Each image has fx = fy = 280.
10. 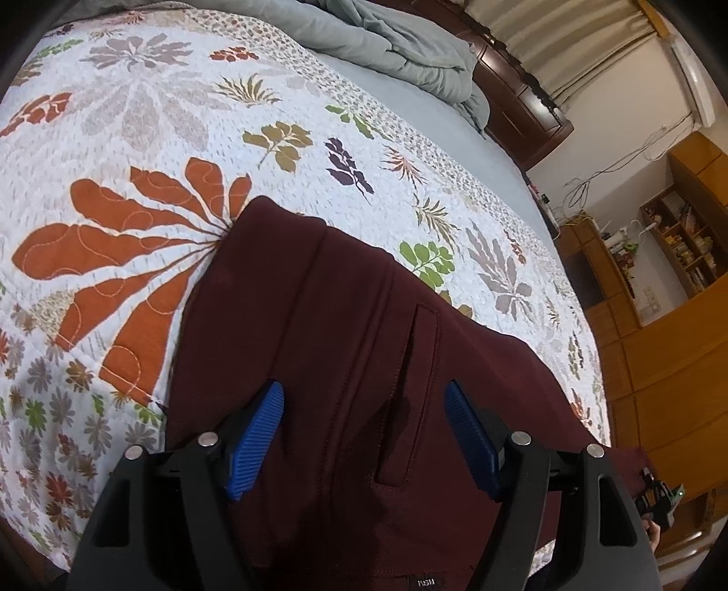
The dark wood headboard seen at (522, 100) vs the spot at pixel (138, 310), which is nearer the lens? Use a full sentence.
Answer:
Comparing how far the dark wood headboard seen at (522, 100) and the spot at pixel (138, 310) are from the camera, the nearer is the spot at pixel (138, 310).
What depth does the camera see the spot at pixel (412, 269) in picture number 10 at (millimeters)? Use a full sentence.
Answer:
The scene depth at the spot at pixel (412, 269) in picture number 10 is 248 millimeters.
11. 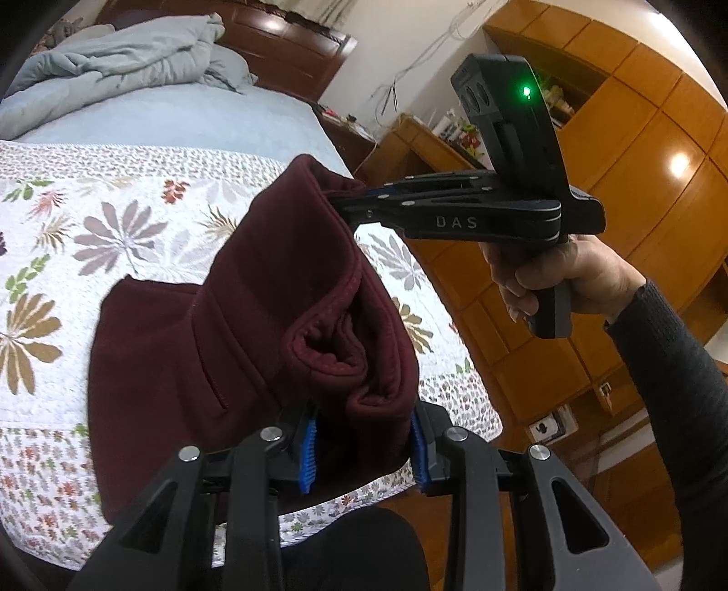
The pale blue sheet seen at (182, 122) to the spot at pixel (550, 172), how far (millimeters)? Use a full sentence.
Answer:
The distance from the pale blue sheet seen at (182, 122) to the spot at pixel (550, 172) is 954 millimeters.
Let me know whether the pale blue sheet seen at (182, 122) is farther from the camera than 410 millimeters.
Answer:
yes
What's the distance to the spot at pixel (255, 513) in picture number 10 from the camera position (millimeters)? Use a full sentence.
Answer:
Looking through the camera, the spot at pixel (255, 513) in picture number 10 is about 89 millimeters away.
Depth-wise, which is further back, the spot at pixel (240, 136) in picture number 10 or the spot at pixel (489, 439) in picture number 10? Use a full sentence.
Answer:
Comparing the spot at pixel (240, 136) in picture number 10 with the spot at pixel (489, 439) in picture number 10, the object at greater depth is the spot at pixel (240, 136) in picture number 10.
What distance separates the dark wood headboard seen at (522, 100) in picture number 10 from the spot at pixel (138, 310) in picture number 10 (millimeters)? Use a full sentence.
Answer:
Measured point to point, the dark wood headboard seen at (522, 100) in picture number 10 and the spot at pixel (138, 310) in picture number 10 are 2158 millimeters apart.
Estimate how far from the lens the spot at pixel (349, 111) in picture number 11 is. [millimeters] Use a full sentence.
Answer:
The depth of the spot at pixel (349, 111) in picture number 11 is 1824 millimeters.
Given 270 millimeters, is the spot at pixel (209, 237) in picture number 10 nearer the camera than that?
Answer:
yes
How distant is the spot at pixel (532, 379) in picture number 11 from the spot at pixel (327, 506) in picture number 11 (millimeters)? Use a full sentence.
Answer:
The real-world distance between the spot at pixel (327, 506) in picture number 11 and the spot at pixel (532, 379) in picture number 11 is approximately 1433 millimeters.
